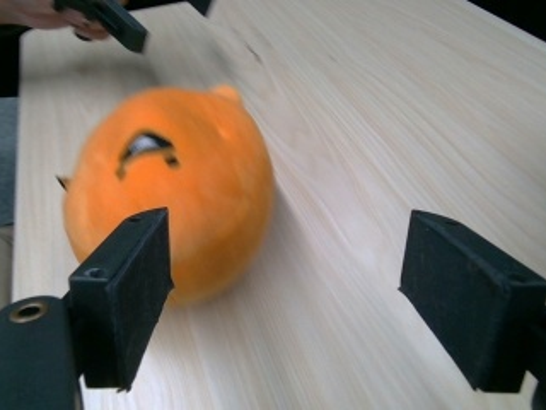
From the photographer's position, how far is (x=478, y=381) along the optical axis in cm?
7.6

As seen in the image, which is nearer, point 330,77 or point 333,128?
point 333,128

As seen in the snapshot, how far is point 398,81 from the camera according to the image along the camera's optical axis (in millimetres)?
410

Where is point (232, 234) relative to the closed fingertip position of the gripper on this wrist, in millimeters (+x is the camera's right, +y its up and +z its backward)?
(-24, -7, -85)

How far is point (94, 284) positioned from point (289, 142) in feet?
0.95

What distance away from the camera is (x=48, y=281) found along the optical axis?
242 millimetres

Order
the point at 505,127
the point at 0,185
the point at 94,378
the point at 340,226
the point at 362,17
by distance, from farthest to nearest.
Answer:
the point at 0,185, the point at 362,17, the point at 505,127, the point at 340,226, the point at 94,378

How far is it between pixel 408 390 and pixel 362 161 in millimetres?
183

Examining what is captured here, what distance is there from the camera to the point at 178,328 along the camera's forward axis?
8.89 inches

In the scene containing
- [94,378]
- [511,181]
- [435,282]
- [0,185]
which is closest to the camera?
[94,378]

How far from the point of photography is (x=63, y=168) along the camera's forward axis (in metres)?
0.31

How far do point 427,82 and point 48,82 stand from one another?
0.42m

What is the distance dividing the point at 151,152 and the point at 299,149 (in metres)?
0.17

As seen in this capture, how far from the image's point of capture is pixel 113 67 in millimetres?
418

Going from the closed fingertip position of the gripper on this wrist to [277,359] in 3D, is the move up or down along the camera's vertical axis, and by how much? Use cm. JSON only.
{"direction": "down", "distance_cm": 8.2}

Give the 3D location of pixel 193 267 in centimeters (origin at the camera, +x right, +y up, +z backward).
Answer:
(-4.1, -3.2, -18.8)

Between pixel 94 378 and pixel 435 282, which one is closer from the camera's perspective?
pixel 94 378

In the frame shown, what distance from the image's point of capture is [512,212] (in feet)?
0.97

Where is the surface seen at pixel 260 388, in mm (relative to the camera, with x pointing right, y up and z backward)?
(-7, -103, -206)

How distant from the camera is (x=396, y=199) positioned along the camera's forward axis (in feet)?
0.98

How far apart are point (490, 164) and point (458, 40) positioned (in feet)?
0.74

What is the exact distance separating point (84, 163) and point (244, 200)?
0.09m

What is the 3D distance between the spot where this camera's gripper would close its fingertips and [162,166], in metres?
0.10

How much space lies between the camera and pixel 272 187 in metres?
0.23

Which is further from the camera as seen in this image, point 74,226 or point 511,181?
point 511,181

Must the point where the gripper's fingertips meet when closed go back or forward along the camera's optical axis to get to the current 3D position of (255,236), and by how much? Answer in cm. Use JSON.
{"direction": "forward", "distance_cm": 10.2}

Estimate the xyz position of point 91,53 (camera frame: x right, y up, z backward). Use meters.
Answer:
(-0.221, 0.184, -0.435)
